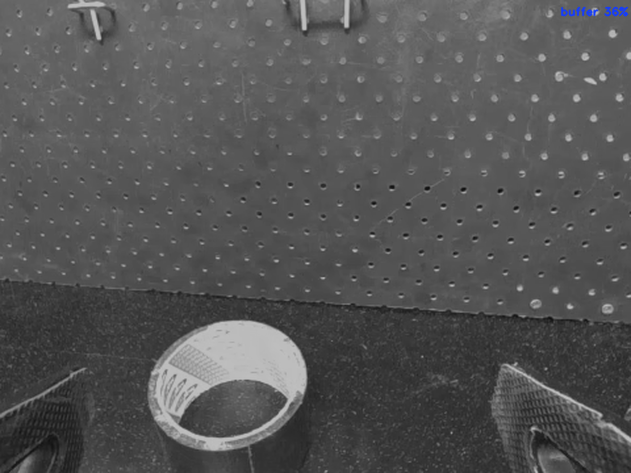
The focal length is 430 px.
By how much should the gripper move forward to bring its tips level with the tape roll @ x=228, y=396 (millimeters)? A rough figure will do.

129 millimeters

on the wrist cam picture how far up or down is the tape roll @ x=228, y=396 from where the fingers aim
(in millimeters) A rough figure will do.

153 millimeters down

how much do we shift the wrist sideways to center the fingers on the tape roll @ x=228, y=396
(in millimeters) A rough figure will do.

46 millimeters left

